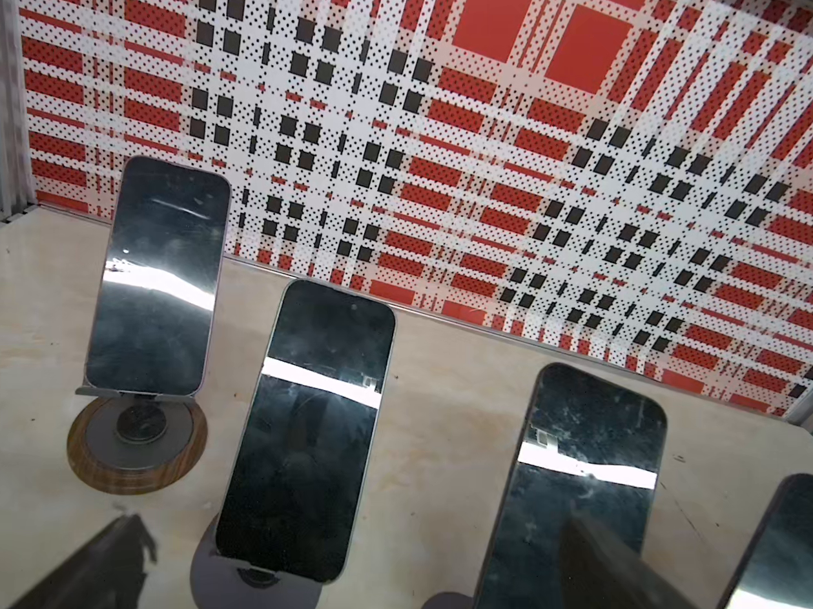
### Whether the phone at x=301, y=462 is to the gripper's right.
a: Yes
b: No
b

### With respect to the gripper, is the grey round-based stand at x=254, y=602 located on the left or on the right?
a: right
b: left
b

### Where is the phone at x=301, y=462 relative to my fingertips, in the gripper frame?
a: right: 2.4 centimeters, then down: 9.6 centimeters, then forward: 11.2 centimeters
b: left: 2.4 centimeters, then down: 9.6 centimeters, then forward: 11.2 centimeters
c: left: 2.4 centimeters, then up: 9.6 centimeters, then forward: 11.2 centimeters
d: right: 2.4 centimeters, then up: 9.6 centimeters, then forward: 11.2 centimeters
b

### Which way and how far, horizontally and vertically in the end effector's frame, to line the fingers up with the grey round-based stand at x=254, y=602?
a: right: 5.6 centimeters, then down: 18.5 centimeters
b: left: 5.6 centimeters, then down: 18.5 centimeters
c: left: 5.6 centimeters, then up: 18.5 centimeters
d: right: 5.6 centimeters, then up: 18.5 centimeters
b

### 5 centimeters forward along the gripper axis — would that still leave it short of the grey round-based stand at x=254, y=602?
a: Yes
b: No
a

